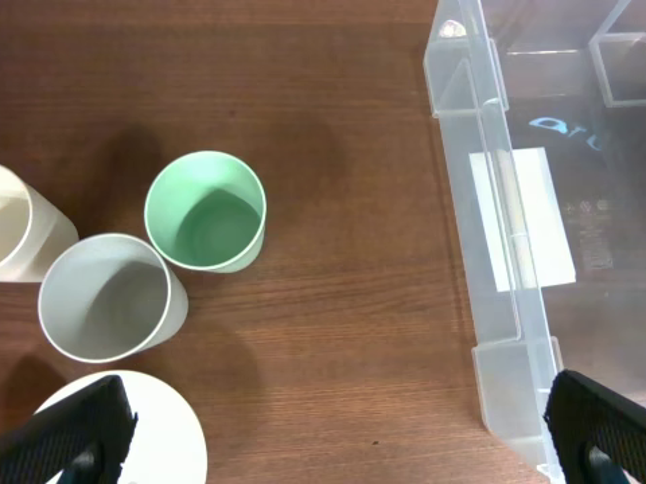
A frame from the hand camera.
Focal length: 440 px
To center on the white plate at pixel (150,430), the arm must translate left.
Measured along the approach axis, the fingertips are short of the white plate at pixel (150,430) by 15.0 centimetres.
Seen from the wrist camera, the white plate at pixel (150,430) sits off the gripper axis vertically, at 18.7 centimetres down.
